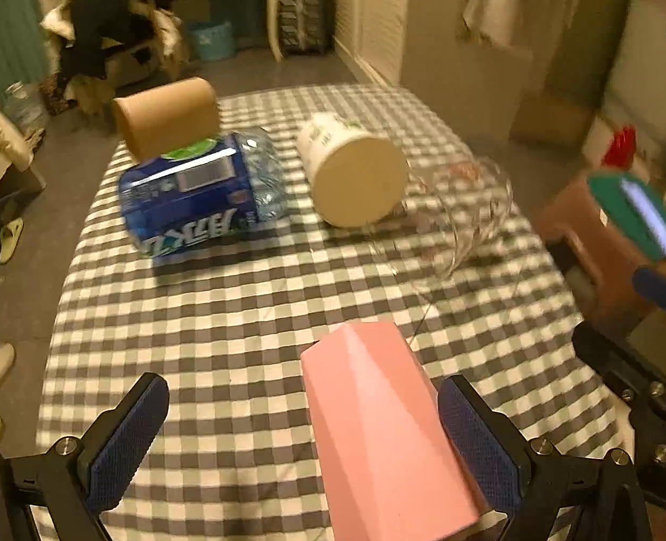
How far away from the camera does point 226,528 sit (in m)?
0.121

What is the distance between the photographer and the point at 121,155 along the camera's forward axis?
0.316m

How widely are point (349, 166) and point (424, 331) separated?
0.371 feet

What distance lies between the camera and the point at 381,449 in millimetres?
101

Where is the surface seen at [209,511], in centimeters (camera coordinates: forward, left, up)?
(12.5, 6.0, -12.3)

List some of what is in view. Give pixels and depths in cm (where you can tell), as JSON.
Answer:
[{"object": "clear glass cup", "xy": [459, 212]}, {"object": "checked table", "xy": [229, 324], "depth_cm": 19.3}, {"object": "pink faceted cup", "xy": [384, 441], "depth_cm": 10.3}, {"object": "white paper cup", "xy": [352, 174], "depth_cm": 20.9}, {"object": "blue-labelled bottle", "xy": [197, 201], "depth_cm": 19.0}, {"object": "brown paper cup", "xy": [165, 116], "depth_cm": 24.3}]

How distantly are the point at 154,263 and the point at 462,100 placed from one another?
1355 mm

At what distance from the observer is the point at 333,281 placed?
21.4 centimetres

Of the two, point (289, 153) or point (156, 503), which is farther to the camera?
point (289, 153)

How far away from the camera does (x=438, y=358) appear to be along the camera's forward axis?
18.3 cm

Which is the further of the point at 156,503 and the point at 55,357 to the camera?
the point at 55,357

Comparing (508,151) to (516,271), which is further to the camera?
(508,151)

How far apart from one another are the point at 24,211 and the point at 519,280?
178.2 cm

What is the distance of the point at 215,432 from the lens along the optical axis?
6.01 inches

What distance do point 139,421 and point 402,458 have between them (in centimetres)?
8.6

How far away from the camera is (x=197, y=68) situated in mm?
1852

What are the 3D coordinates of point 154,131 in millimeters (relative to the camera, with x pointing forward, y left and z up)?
(239, 153, 124)

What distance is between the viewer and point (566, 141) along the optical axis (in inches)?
54.96
